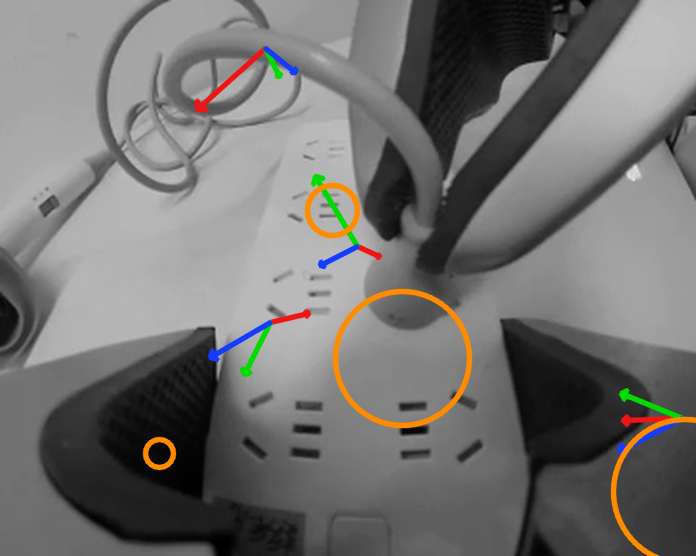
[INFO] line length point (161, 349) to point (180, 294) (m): 0.070
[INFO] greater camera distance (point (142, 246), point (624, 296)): point (142, 246)
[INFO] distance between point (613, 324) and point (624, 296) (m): 0.018
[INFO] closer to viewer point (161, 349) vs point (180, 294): point (161, 349)
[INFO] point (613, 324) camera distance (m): 0.102
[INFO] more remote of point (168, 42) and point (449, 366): point (168, 42)
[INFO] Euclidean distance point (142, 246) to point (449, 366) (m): 0.184
